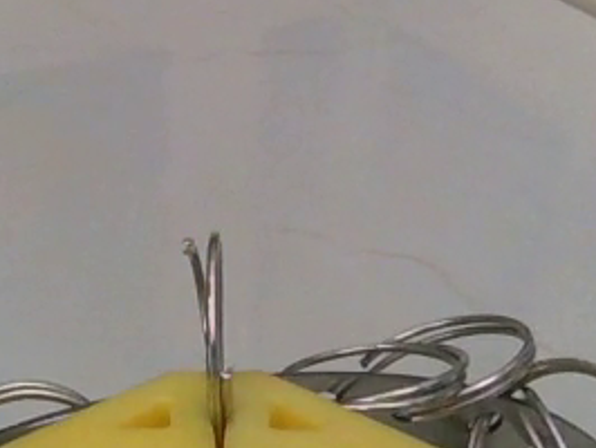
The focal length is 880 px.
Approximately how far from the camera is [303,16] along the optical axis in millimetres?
622

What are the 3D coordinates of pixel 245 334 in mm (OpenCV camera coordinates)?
(-22, 44, 367)

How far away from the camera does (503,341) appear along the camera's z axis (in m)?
0.381

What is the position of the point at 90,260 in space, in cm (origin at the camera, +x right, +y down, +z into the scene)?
(-9.3, 1.6, 39.4)

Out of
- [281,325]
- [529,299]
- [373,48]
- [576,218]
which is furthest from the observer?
[373,48]

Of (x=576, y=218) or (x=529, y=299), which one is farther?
(x=576, y=218)

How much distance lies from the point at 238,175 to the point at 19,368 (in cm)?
16.1

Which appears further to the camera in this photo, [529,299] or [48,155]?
[48,155]

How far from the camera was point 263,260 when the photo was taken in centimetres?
40.5

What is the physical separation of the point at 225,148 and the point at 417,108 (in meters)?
0.124

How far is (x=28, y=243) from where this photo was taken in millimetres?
400

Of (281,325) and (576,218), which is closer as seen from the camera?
(281,325)

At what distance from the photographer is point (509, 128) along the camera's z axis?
1.700ft

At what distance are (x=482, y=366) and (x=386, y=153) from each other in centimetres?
15.1

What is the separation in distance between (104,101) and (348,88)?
14.9cm

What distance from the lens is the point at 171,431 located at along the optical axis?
7.9 cm

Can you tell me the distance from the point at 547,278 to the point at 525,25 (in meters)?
0.281

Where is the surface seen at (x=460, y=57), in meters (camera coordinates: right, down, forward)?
(0.107, -0.111, 0.587)

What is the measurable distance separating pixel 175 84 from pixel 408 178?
15.6 centimetres

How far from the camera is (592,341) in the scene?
1.259 feet

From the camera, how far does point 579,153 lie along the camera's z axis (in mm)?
502

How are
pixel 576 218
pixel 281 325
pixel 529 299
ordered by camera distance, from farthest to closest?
pixel 576 218
pixel 529 299
pixel 281 325

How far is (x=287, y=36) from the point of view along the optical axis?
59.2 cm
